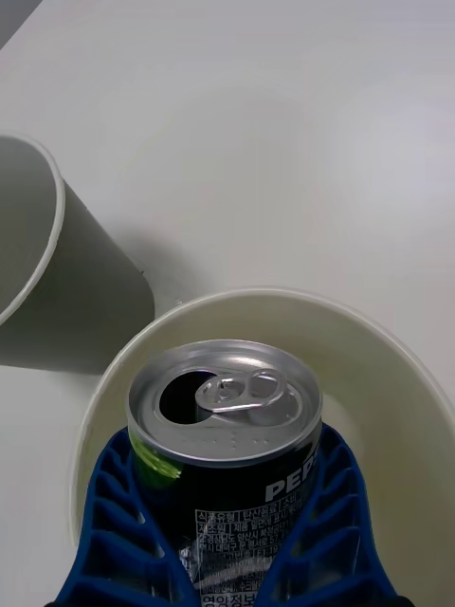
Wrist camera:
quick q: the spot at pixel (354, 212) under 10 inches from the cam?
nope

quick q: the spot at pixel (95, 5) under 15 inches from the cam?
nope

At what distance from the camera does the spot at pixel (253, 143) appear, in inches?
20.9 inches

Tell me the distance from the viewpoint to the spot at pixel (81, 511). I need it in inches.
8.0 inches

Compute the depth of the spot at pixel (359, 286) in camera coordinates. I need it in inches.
17.0 inches

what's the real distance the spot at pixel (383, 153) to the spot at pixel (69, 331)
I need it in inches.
17.1 inches

